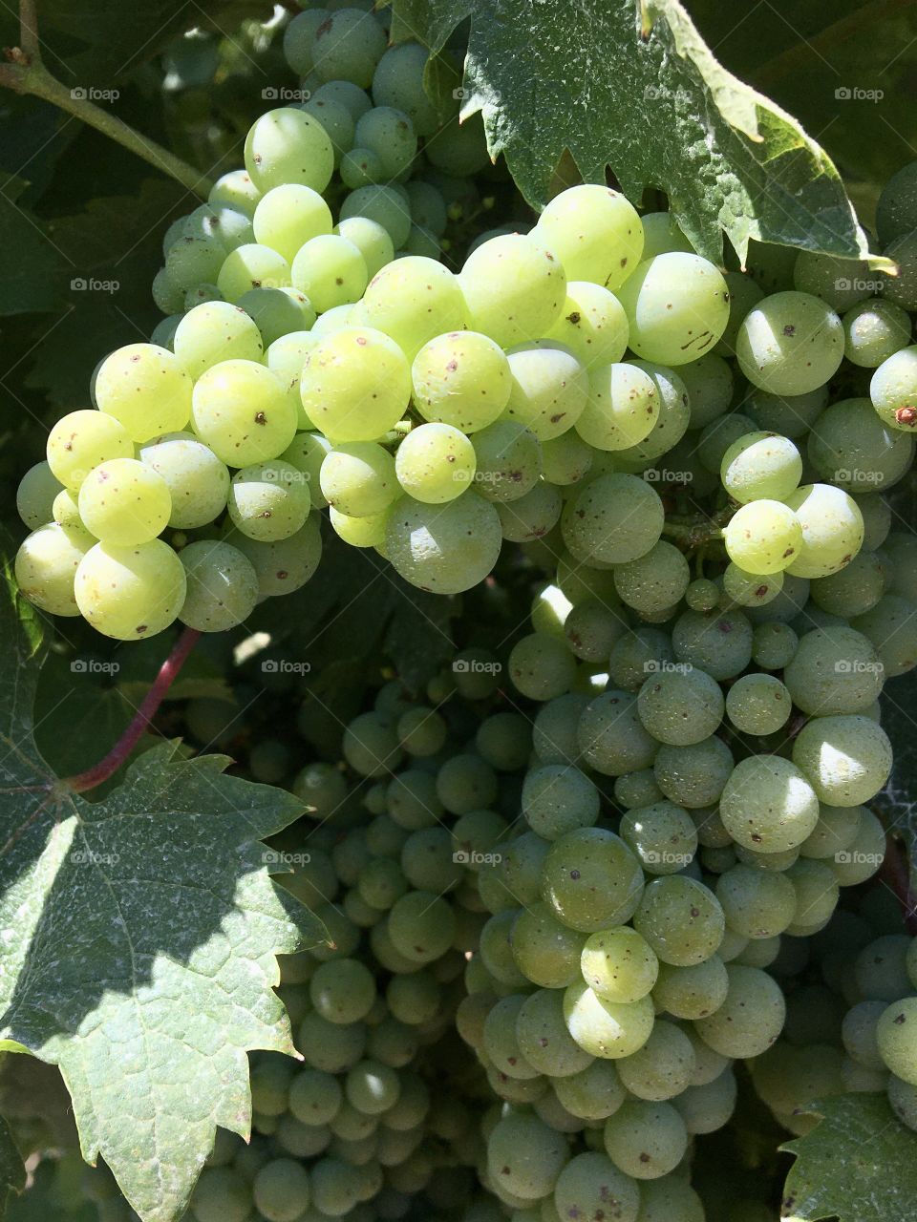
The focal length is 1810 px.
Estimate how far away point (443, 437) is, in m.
0.220
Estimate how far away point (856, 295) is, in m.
0.242
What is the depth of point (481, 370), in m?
0.218
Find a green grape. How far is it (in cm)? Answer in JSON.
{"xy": [512, 288], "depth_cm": 22.3}
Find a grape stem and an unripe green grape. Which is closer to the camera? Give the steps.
Grape stem: pixel (138, 720), depth: about 27.4 cm
Unripe green grape: pixel (354, 385), depth: about 21.9 cm
Depths: 21.9 < 27.4
Closer: unripe green grape
